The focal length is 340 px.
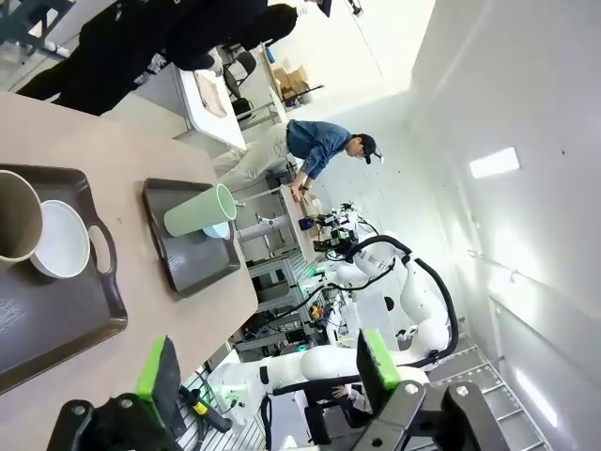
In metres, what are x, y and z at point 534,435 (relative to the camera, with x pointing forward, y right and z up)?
(2.958, 3.043, -2.553)

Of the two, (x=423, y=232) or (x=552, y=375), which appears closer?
(x=552, y=375)

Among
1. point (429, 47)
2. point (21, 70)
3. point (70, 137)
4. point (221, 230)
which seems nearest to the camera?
point (70, 137)

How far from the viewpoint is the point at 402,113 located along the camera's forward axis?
4.807m

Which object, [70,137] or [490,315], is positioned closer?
[70,137]

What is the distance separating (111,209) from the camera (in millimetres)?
602

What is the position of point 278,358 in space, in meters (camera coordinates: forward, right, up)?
(1.010, -0.047, -0.389)

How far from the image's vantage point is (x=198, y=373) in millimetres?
928

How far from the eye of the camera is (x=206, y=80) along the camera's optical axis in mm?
1393

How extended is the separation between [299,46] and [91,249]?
480.9 cm

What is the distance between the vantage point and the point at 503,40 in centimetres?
213.3

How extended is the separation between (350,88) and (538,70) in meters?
3.065

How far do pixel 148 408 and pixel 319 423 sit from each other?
261.3cm

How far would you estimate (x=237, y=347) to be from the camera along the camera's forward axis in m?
2.609

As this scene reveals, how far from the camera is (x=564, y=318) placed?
2371 mm

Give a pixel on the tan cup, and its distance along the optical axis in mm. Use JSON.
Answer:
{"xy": [14, 215], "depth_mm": 269}

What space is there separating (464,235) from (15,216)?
16.275ft

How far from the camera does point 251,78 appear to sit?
14.600ft
